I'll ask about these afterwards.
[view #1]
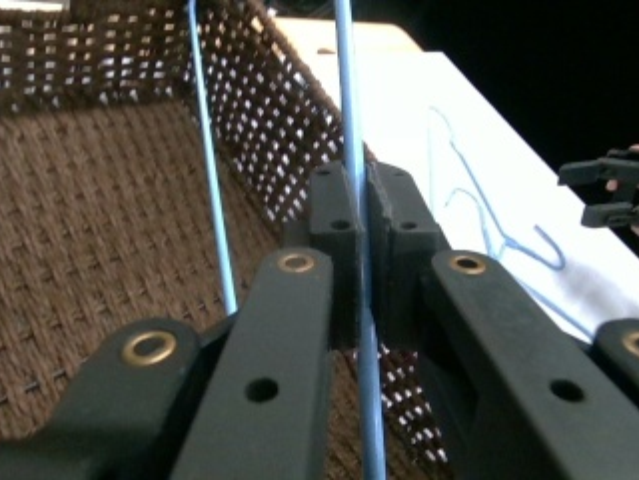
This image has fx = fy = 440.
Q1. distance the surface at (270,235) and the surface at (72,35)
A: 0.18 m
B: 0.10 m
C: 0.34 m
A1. A

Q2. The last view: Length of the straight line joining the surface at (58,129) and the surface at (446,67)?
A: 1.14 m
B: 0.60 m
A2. B

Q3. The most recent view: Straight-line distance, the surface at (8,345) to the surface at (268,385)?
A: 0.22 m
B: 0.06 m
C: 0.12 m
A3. A

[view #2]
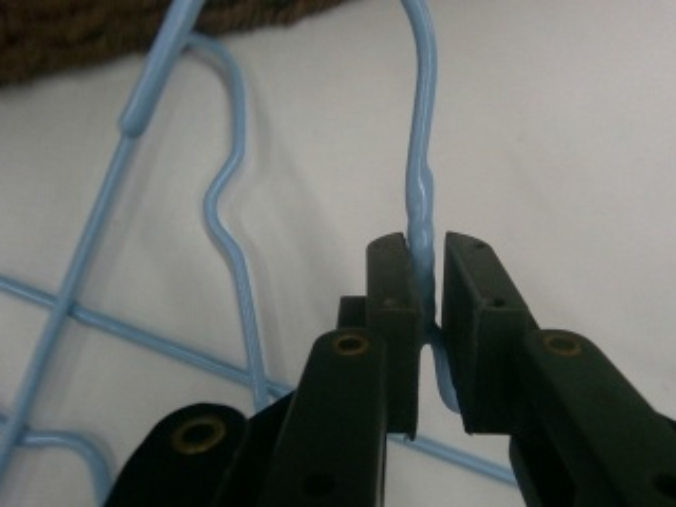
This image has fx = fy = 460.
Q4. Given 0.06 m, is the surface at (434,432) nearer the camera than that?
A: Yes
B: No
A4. B

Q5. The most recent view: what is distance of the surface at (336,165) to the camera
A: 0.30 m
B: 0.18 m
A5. B

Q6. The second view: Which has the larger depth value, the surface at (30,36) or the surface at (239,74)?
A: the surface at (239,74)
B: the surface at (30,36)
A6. A

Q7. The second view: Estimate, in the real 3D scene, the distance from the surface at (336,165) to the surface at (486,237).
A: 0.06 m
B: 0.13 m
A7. A

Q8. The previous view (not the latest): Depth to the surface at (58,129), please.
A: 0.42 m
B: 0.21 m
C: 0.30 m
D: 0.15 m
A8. C

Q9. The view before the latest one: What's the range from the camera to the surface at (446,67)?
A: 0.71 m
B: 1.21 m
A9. A

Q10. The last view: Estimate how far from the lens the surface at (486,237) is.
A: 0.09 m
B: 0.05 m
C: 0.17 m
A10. C

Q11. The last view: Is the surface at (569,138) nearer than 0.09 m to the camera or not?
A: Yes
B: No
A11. B

